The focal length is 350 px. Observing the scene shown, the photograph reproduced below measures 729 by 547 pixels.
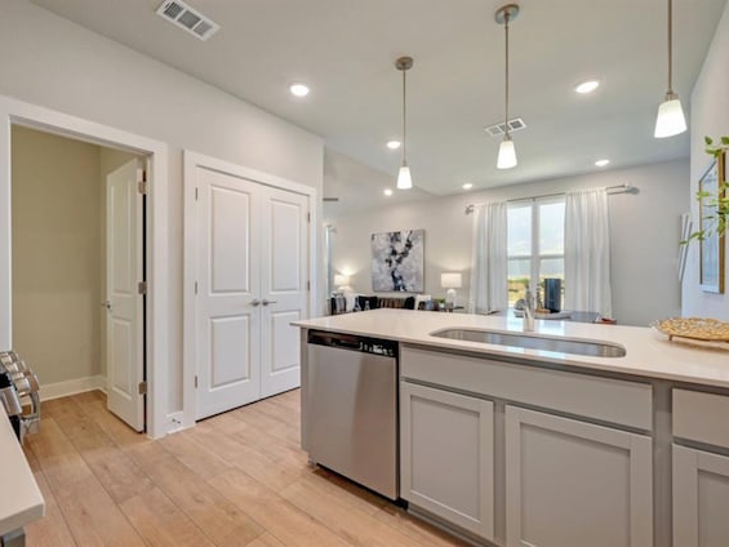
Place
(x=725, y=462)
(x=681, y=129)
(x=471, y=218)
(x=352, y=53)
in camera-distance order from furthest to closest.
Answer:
(x=471, y=218), (x=352, y=53), (x=681, y=129), (x=725, y=462)

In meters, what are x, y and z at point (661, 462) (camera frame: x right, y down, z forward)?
(0.93, 0.60, 1.15)

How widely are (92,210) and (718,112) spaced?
4.98 m

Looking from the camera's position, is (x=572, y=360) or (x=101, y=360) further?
(x=101, y=360)

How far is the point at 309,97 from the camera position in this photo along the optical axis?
295cm

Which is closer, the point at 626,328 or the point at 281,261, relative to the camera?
the point at 626,328

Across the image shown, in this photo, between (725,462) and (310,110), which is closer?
(725,462)

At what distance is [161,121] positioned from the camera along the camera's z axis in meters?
2.43

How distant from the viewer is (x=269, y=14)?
2.01 meters

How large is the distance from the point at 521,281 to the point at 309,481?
5.06 meters

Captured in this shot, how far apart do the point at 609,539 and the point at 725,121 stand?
226 cm

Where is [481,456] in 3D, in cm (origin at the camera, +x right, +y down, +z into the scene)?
(48, 75, 146)

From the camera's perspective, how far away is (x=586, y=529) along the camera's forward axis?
1.26 m

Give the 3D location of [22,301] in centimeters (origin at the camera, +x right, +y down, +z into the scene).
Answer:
(-305, 24, 295)

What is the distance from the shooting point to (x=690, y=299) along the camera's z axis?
306 cm

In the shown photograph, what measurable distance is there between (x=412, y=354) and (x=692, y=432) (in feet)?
3.13

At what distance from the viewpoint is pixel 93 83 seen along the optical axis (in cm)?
209

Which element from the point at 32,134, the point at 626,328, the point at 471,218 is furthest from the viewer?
the point at 471,218

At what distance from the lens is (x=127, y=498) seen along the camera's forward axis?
5.75 feet

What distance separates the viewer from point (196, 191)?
2.62m

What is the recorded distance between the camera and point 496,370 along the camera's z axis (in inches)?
56.1

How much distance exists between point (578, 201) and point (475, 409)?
509 centimetres

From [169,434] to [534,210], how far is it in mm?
5827
